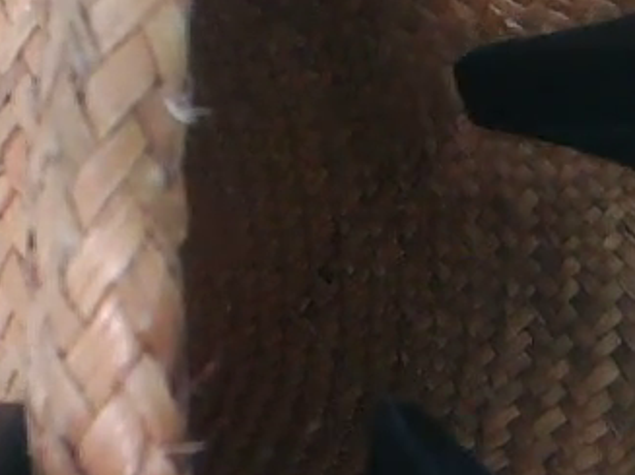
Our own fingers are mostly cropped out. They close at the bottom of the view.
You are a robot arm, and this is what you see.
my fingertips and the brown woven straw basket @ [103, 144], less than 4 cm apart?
No.

